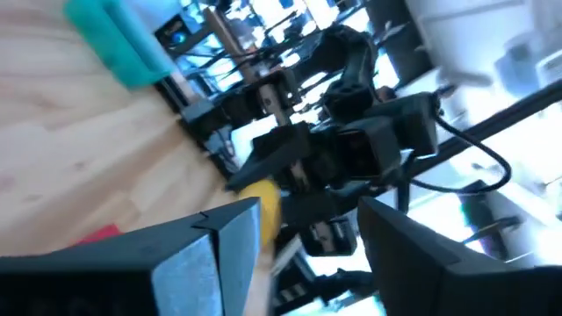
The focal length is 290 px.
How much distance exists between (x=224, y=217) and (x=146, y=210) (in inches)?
15.90

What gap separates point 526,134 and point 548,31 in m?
1.049

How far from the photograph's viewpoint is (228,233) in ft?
0.250

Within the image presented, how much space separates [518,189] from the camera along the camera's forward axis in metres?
3.279

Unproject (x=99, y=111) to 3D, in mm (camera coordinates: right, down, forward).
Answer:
(-295, -79, 451)

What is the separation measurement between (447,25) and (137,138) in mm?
4301

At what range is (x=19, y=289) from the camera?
3.5cm

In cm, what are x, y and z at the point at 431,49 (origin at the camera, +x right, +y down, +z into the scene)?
(215.2, -162.4, 411.1)

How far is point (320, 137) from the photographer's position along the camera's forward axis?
0.265m

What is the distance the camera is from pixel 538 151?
2.905 meters

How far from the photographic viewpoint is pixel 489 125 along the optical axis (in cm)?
61.2

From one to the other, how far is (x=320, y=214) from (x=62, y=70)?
447mm

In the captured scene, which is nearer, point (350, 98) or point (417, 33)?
point (350, 98)

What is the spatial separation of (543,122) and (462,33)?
4.588 feet

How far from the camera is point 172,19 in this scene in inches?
97.36

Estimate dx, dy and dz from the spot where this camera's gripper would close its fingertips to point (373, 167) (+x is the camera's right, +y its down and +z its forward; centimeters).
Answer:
(6.8, -1.4, 13.6)

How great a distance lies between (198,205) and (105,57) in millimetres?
327

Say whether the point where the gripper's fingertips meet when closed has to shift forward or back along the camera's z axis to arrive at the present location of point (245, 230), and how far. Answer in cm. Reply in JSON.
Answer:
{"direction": "back", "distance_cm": 3.1}

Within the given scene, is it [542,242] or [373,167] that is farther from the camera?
[542,242]

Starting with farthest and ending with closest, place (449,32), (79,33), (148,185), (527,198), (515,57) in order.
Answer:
1. (449,32)
2. (527,198)
3. (515,57)
4. (79,33)
5. (148,185)

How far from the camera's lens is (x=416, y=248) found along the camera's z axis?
66 mm

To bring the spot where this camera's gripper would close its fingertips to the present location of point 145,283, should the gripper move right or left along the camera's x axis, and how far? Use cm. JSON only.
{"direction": "left", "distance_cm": 2.8}

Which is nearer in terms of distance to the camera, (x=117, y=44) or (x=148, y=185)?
(x=148, y=185)

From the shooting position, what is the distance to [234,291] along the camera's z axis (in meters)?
0.074

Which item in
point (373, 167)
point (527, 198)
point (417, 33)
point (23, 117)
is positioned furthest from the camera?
point (417, 33)

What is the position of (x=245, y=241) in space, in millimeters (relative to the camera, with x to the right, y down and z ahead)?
(-11, 22, 79)

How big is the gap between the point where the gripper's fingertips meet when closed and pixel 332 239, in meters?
0.185
